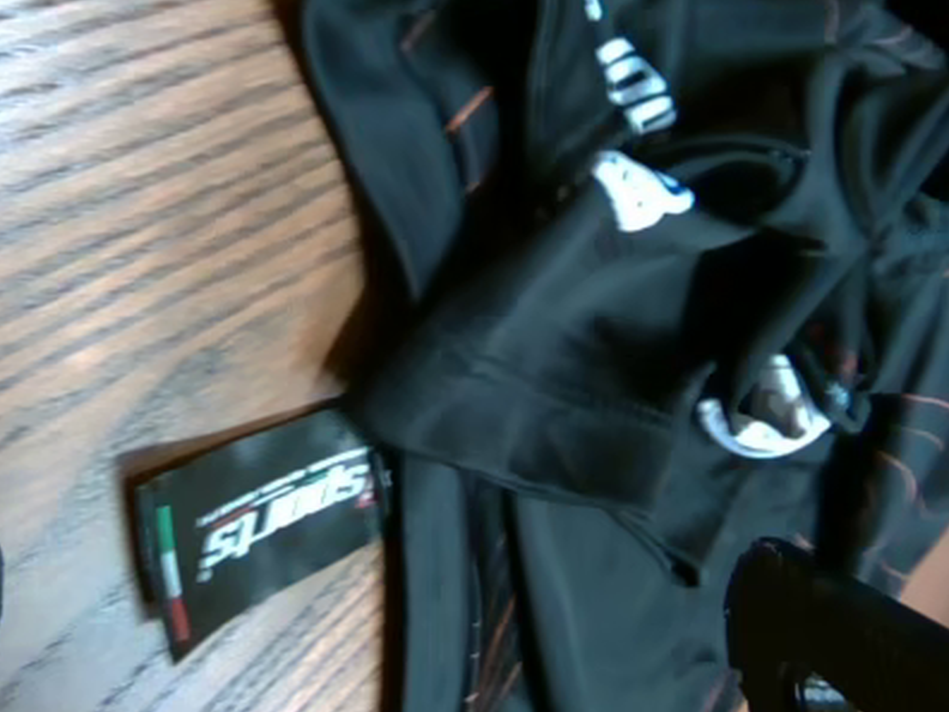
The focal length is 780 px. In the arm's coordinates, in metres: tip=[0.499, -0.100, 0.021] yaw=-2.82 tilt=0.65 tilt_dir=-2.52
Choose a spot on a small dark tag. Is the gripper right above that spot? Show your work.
Small dark tag: pixel (255, 514)
Where the gripper would land: (246, 470)
Gap right in the picture ≈ 0.001 m
Gap up in the picture ≈ -0.008 m
Picture right, in the arm's axes = (cos(yaw), sin(yaw)) = (cos(-2.82), sin(-2.82)) = (-0.949, -0.316)
Picture up, in the arm's axes = (-sin(yaw), cos(yaw)) = (0.316, -0.949)
Move = gap right × picture right + gap up × picture up = 0.001 × (-0.949, -0.316) + (-0.008) × (0.316, -0.949) = (-0.003, 0.007) m
Goal = tip + move = (0.499, -0.100) + (-0.003, 0.007) = (0.496, -0.093) m
Distance to move = √((-0.003)² + 0.007²) = 0.008 m
Lined up (within 0.02 m)? 0.008 < 0.02, so yes
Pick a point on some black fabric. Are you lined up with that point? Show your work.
Black fabric: pixel (895, 147)
Where the gripper would land: (246, 470)
Gap right in the picture ≈ 0.121 m
Gap up in the picture ≈ 0.045 m
Picture right, in the arm's axes = (cos(yaw), sin(yaw)) = (cos(-2.82), sin(-2.82)) = (-0.949, -0.316)
Picture up, in the arm's axes = (-sin(yaw), cos(yaw)) = (0.316, -0.949)
Move = gap right × picture right + gap up × picture up = 0.121 × (-0.949, -0.316) + 0.045 × (0.316, -0.949) = (-0.101, -0.081) m
Goal = tip + move = (0.499, -0.100) + (-0.101, -0.081) = (0.398, -0.181) m
Distance to move = √((-0.101)² + (-0.081)²) = 0.129 m
Lined up (within 0.02 m)? 0.129 ≥ 0.02, so no
